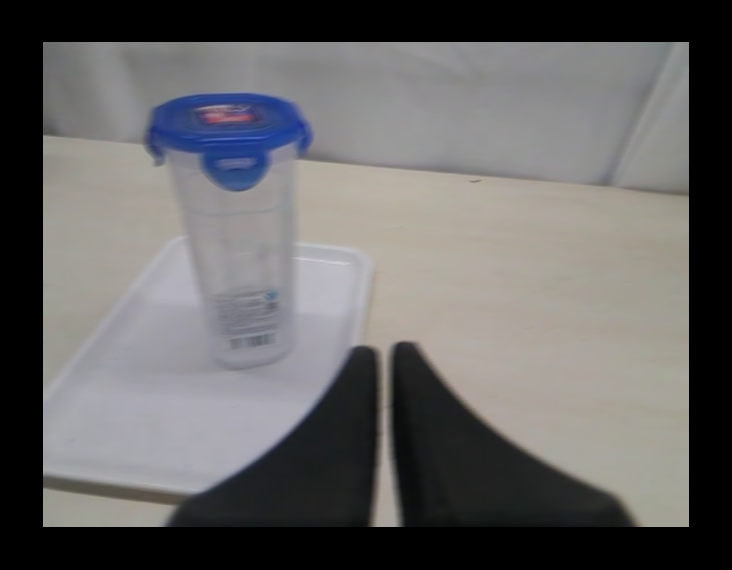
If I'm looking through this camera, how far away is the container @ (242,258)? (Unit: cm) Around 30.5 cm.
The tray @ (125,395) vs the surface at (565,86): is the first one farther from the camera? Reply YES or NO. NO
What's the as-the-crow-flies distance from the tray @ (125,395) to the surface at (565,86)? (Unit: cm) Straight line: 57.6 cm.
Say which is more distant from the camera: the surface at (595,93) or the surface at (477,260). The surface at (595,93) sits farther back.
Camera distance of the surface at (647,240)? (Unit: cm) Approximately 56.0 cm.
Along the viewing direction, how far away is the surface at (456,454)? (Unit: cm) It's roughly 6.8 cm from the lens.
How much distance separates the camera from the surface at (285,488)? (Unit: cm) It's 5.9 cm away.
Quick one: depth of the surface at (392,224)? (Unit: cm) Maybe 55.3 cm.
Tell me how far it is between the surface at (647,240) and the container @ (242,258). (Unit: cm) That's roughly 46.6 cm.
